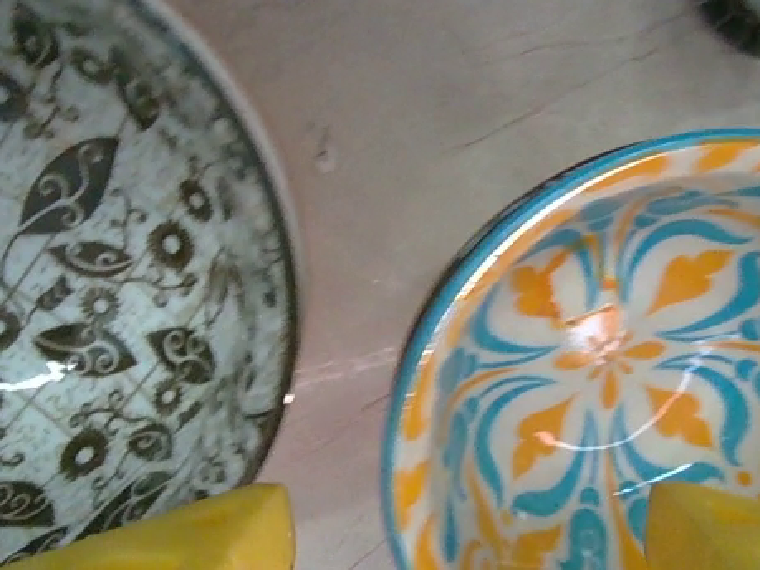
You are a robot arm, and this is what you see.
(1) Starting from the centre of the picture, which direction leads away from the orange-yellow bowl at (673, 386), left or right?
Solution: left
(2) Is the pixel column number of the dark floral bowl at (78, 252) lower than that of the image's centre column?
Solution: yes
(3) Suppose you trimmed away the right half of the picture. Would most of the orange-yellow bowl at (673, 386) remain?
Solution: no
